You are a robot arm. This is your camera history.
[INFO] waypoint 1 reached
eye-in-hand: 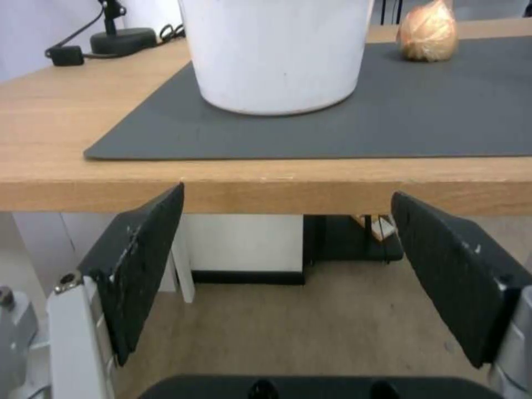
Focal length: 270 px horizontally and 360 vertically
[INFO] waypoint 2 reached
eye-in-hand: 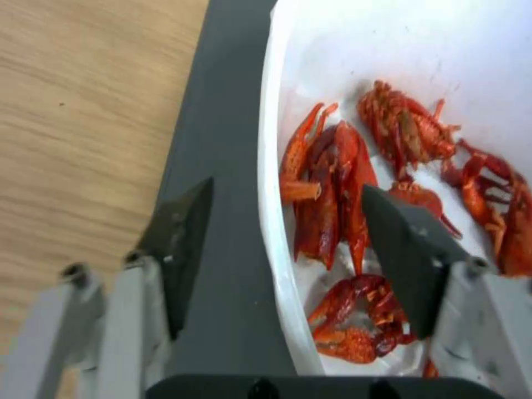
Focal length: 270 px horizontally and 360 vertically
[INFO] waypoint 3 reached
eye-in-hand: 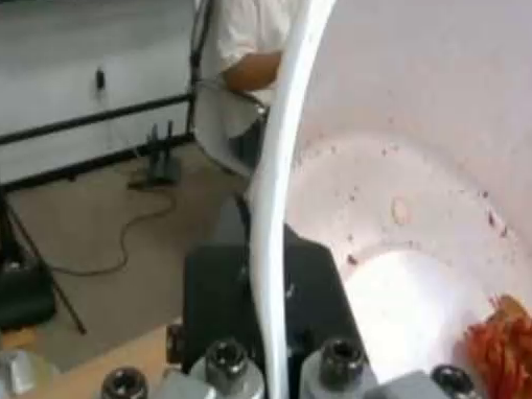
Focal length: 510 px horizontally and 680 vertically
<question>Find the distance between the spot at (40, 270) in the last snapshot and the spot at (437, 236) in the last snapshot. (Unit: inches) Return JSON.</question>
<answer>{"result_in": 80}</answer>
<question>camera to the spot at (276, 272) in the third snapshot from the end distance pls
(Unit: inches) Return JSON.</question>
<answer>{"result_in": 46}</answer>
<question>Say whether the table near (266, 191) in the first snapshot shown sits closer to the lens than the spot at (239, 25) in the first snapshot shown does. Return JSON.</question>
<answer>{"result": true}</answer>
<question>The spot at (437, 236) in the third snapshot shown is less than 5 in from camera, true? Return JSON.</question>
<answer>{"result": false}</answer>
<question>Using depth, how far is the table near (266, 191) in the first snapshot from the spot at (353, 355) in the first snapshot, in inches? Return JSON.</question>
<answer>{"result_in": 35}</answer>
